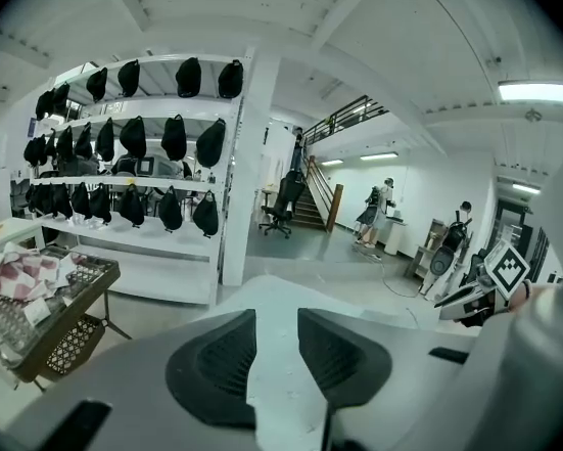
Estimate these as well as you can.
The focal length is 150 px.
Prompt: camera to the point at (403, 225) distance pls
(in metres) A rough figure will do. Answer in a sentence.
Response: In this image, the depth of the point at (403, 225) is roughly 2.9m.

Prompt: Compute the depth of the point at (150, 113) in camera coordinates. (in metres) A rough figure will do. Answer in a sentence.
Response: From the look of it, the point at (150, 113) is 0.6m from the camera.

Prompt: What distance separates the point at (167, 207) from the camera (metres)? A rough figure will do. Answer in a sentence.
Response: In camera coordinates, the point at (167, 207) has a depth of 0.7m.

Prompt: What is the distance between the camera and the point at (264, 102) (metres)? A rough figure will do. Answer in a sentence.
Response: Relative to the camera, the point at (264, 102) sits at a depth of 1.2m.

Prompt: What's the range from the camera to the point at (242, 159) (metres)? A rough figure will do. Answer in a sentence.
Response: Relative to the camera, the point at (242, 159) sits at a depth of 1.3m.

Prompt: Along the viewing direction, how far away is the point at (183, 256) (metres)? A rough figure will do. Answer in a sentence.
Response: Seen from the camera, the point at (183, 256) lies at a depth of 1.5m.

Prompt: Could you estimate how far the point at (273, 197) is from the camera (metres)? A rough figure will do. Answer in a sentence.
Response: Looking through the camera, the point at (273, 197) is about 2.9m away.

